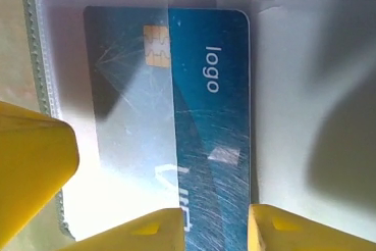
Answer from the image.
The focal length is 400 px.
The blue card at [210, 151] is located 0.019 meters from the end effector's fingertips.
